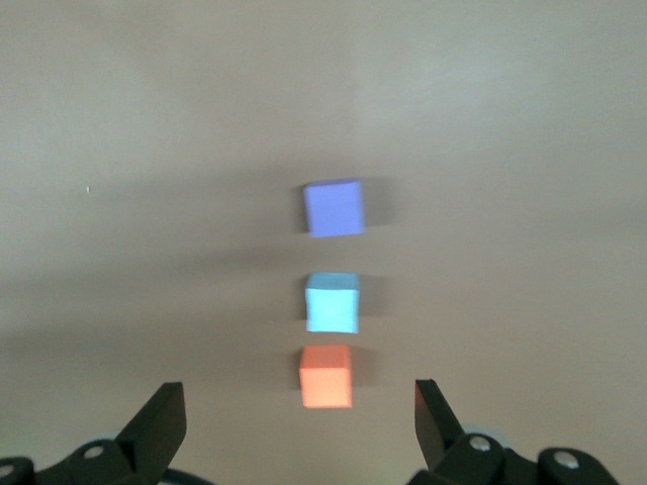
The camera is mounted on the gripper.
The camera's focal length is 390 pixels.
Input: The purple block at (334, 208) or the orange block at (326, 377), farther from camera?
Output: I'd go with the orange block.
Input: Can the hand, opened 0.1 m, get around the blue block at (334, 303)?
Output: Yep.
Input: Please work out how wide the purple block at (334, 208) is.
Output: Approximately 0.064 m.
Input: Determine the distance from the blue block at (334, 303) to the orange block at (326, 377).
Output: roughly 0.106 m
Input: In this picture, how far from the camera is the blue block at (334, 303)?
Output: Around 0.501 m.
